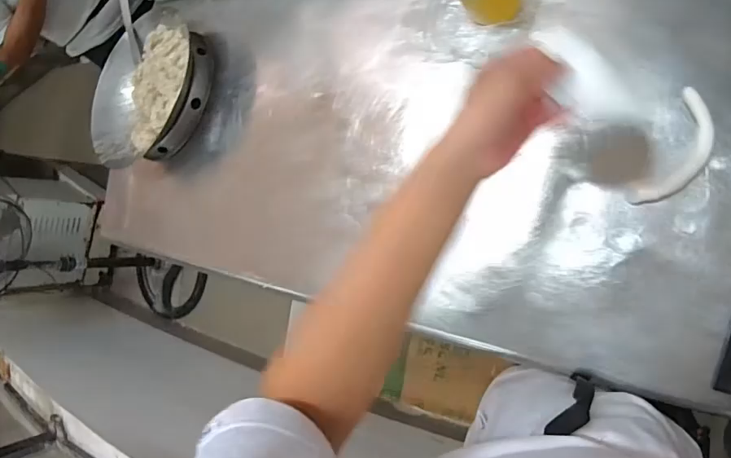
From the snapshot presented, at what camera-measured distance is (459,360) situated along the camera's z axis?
1.374m

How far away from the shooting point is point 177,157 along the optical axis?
2.859 feet

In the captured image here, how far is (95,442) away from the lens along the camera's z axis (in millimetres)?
1023

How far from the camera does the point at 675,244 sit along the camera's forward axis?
0.496 m

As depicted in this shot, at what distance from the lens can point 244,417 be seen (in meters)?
0.289

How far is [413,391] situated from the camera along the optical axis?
1.477 meters

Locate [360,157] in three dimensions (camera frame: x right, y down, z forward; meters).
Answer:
(-0.010, -0.097, 0.683)

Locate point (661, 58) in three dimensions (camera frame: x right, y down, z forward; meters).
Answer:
(0.341, -0.227, 0.512)

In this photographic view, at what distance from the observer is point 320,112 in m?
0.723

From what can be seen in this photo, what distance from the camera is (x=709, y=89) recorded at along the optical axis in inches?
18.80

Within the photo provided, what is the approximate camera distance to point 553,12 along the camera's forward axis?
0.559 metres

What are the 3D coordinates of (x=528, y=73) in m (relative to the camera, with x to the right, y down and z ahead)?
(0.111, -0.117, 0.340)
